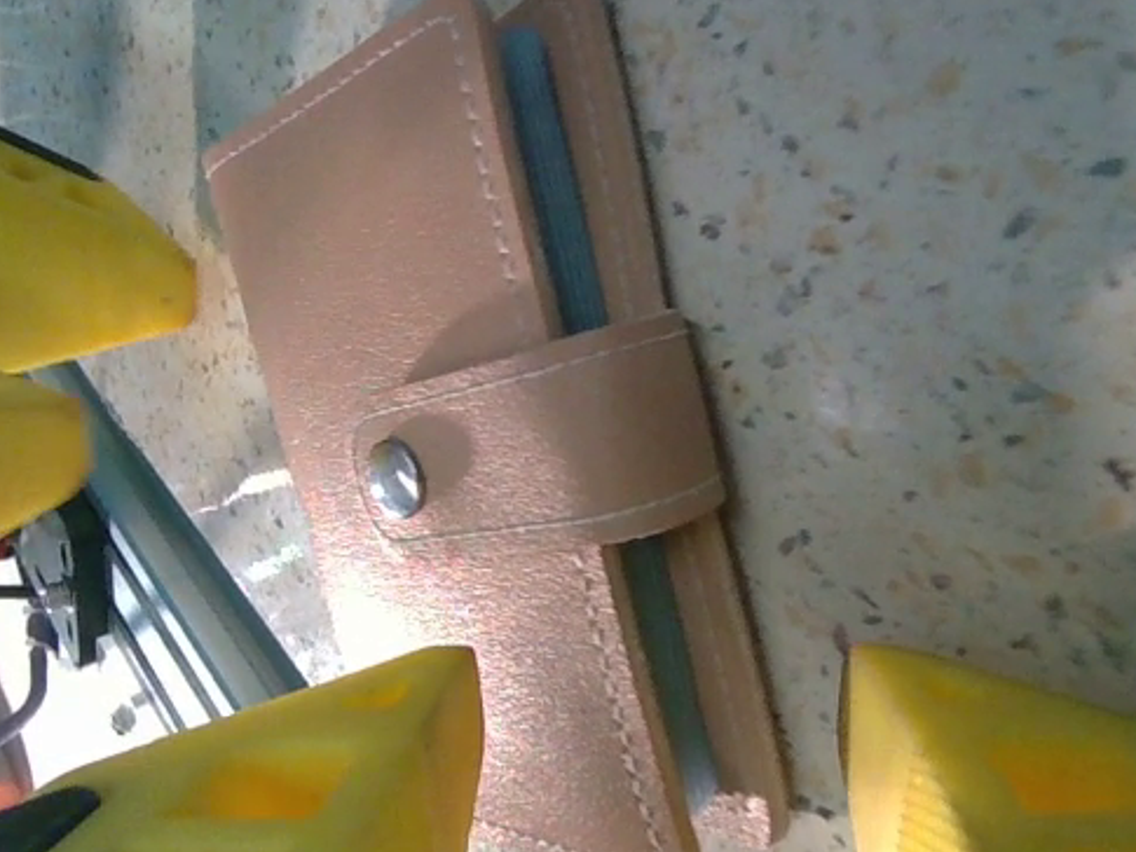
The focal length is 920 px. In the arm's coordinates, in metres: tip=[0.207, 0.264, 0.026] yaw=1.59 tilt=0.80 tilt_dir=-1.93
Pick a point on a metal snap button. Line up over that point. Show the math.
Metal snap button: at (389, 473)
Going straight down, the gripper lands at: (743, 642)
Gap right in the picture ≈ -0.039 m
Gap up in the picture ≈ 0.016 m
Picture right, in the arm's axes = (cos(yaw), sin(yaw)) = (cos(1.59), sin(1.59)) = (-0.019, 1.000)
Picture up, in the arm's axes = (-sin(yaw), cos(yaw)) = (-1.000, -0.019)
Move = gap right × picture right + gap up × picture up = -0.039 × (-0.019, 1.000) + 0.016 × (-1.000, -0.019) = (-0.015, -0.039) m
Target = tip + move = (0.207, 0.264) + (-0.015, -0.039) = (0.192, 0.225) m
Distance to move = √((-0.015)² + (-0.039)²) = 0.042 m
Already lined up (within 0.02 m)? 0.042 ≥ 0.02, so no
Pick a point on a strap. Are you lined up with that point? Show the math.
Strap: at (575, 438)
Going straight down, the gripper lands at: (743, 642)
Gap right in the picture ≈ -0.011 m
Gap up in the picture ≈ 0.025 m
Picture right, in the arm's axes = (cos(yaw), sin(yaw)) = (cos(1.59), sin(1.59)) = (-0.019, 1.000)
Picture up, in the arm's axes = (-sin(yaw), cos(yaw)) = (-1.000, -0.019)
Move = gap right × picture right + gap up × picture up = -0.011 × (-0.019, 1.000) + 0.025 × (-1.000, -0.019) = (-0.025, -0.011) m
Target = tip + move = (0.207, 0.264) + (-0.025, -0.011) = (0.182, 0.253) m
Distance to move = √((-0.025)² + (-0.011)²) = 0.027 m
Lined up (within 0.02 m)? 0.027 ≥ 0.02, so no
